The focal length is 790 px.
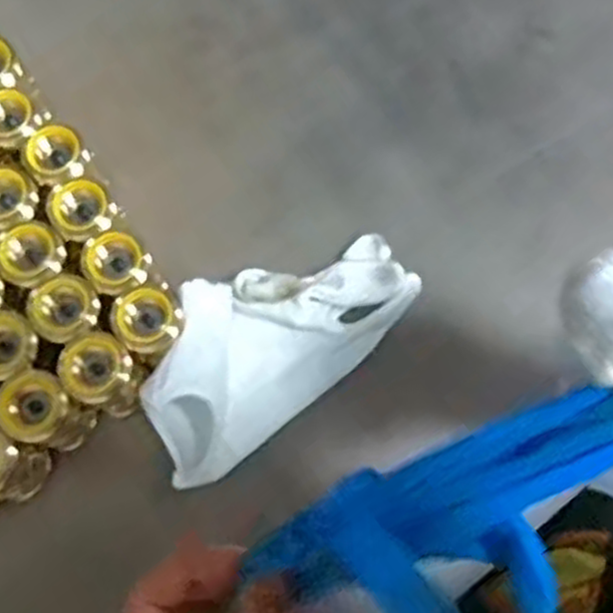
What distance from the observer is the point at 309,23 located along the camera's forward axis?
0.462m

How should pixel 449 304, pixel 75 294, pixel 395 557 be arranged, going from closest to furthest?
1. pixel 395 557
2. pixel 75 294
3. pixel 449 304

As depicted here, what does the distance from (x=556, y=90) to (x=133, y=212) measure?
253 mm

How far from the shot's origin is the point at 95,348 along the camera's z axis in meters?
0.365

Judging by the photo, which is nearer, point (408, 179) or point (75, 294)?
point (75, 294)

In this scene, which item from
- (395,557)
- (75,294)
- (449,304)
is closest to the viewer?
(395,557)

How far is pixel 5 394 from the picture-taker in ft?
1.175

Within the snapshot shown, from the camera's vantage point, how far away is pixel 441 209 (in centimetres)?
43.8

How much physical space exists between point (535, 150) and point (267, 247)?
0.162 meters

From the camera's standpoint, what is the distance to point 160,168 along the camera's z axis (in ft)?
1.444

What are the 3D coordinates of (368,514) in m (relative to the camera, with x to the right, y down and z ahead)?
(0.020, 0.067, 0.259)

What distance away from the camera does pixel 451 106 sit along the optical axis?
45.4cm

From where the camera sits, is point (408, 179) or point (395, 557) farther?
point (408, 179)

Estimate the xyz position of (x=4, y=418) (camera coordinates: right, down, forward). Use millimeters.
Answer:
(-134, 49, 357)

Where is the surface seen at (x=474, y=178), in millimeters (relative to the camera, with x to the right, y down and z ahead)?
(95, -72, 443)

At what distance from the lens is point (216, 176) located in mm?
443

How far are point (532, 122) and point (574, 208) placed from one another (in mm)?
56

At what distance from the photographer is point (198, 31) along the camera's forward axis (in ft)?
1.515

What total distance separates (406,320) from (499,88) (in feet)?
0.501

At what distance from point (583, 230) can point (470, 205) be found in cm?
6.5

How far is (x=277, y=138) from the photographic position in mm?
450

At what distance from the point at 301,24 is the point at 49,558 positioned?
32.4 centimetres

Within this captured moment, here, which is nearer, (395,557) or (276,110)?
(395,557)
